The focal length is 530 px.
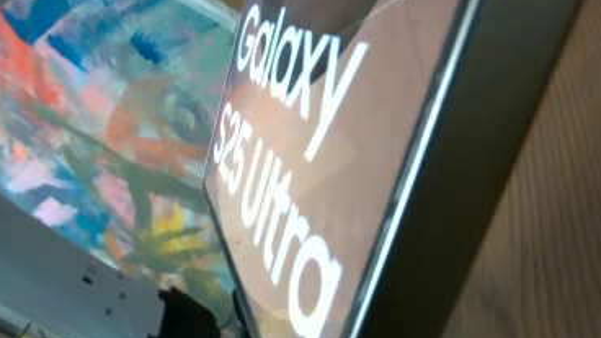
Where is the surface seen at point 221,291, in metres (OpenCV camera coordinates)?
(-0.219, 0.336, 1.426)

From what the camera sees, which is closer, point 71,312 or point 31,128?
point 71,312

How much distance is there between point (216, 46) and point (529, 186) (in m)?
0.623

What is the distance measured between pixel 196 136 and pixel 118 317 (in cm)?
67.5

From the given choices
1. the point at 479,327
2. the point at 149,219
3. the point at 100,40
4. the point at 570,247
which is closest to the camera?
the point at 570,247

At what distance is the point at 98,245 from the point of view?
4.435ft

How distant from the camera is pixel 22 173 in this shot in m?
1.179

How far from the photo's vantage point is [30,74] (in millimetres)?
968

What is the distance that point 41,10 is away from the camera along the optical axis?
877 millimetres

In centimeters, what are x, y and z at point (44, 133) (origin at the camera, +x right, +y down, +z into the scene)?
(-54.2, -7.7, 107.5)

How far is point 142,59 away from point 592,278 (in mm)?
794

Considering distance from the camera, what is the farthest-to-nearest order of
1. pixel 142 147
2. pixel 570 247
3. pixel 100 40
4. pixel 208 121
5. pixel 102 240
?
pixel 102 240 → pixel 142 147 → pixel 208 121 → pixel 100 40 → pixel 570 247

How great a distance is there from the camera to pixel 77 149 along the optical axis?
3.589 feet

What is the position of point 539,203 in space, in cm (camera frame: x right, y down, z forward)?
(15.4, 2.3, 36.2)

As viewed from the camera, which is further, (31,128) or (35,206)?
(35,206)

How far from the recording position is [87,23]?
0.882 metres

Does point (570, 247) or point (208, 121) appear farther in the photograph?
point (208, 121)

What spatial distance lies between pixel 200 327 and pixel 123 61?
2.123 feet

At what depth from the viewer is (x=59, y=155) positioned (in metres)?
1.119

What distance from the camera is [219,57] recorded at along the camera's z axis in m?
0.895

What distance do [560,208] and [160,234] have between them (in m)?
1.070

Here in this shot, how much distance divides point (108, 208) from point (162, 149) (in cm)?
27.8

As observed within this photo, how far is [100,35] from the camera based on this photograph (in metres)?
0.894
